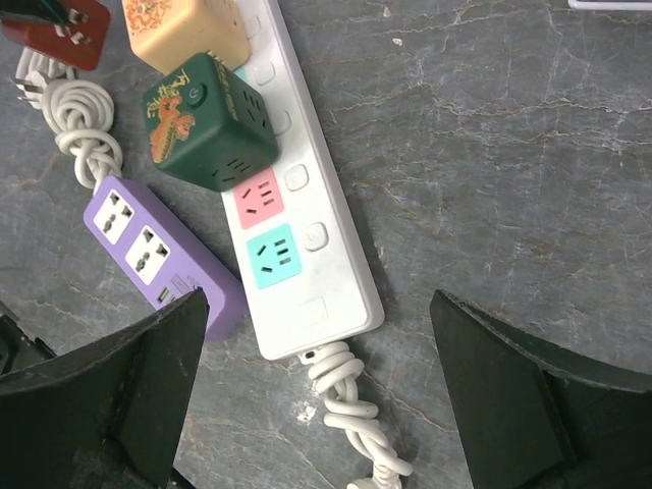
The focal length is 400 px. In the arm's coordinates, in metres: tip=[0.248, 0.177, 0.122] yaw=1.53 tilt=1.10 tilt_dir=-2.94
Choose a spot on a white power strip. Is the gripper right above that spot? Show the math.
White power strip: at (313, 297)
Spot straight below the gripper: (395, 307)
Offset right in the image ≈ -0.041 m
Offset up in the image ≈ 0.005 m
Image right, in the arm's axes = (cos(yaw), sin(yaw)) = (cos(1.53), sin(1.53)) = (0.041, 0.999)
Image up, in the arm's axes = (-sin(yaw), cos(yaw)) = (-0.999, 0.041)
Move = offset right · image right + offset up · image up = -0.041 · (0.041, 0.999) + 0.005 · (-0.999, 0.041) = (-0.007, -0.041) m
Target = tip + move = (0.248, 0.177) + (-0.007, -0.041) = (0.241, 0.136) m
Length of the move = √((-0.007)² + (-0.041)²) = 0.042 m
Lined up (within 0.02 m)? 0.042 ≥ 0.02, so no
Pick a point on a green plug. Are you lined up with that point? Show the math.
Green plug: at (207, 119)
Spot straight below the gripper: (395, 307)
Offset right in the image ≈ -0.075 m
Offset up in the image ≈ 0.099 m
Image right, in the arm's axes = (cos(yaw), sin(yaw)) = (cos(1.53), sin(1.53)) = (0.041, 0.999)
Image up, in the arm's axes = (-sin(yaw), cos(yaw)) = (-0.999, 0.041)
Move = offset right · image right + offset up · image up = -0.075 · (0.041, 0.999) + 0.099 · (-0.999, 0.041) = (-0.102, -0.071) m
Target = tip + move = (0.248, 0.177) + (-0.102, -0.071) = (0.146, 0.106) m
Length of the move = √((-0.102)² + (-0.071)²) = 0.124 m
Lined up (within 0.02 m)? 0.124 ≥ 0.02, so no
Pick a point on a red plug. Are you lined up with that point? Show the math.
Red plug: at (75, 43)
Spot straight below the gripper: (395, 307)
Offset right in the image ≈ -0.262 m
Offset up in the image ≈ 0.233 m
Image right, in the arm's axes = (cos(yaw), sin(yaw)) = (cos(1.53), sin(1.53)) = (0.041, 0.999)
Image up, in the arm's axes = (-sin(yaw), cos(yaw)) = (-0.999, 0.041)
Move = offset right · image right + offset up · image up = -0.262 · (0.041, 0.999) + 0.233 · (-0.999, 0.041) = (-0.244, -0.252) m
Target = tip + move = (0.248, 0.177) + (-0.244, -0.252) = (0.004, -0.075) m
Length of the move = √((-0.244)² + (-0.252)²) = 0.351 m
Lined up (within 0.02 m)? 0.351 ≥ 0.02, so no
